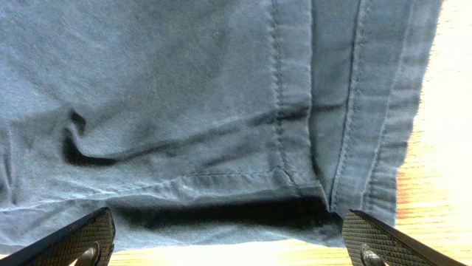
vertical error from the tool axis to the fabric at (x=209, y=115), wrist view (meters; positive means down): -0.034
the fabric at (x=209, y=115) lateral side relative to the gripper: left
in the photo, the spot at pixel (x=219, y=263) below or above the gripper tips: below
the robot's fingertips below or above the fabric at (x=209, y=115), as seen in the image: below
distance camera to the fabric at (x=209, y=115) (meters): 0.104
